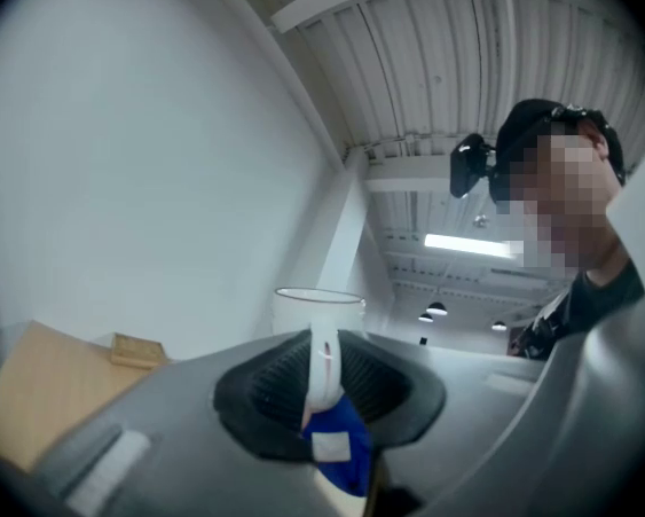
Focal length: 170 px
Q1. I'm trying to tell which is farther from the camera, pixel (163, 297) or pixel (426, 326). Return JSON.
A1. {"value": "pixel (426, 326)"}

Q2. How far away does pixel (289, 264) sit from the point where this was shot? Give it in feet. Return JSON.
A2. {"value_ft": 4.0}

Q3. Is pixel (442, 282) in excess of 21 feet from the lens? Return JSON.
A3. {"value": false}

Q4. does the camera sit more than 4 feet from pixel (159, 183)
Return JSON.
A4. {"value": false}

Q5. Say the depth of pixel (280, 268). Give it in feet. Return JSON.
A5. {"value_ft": 3.7}

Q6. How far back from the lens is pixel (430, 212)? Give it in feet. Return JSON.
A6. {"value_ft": 6.8}

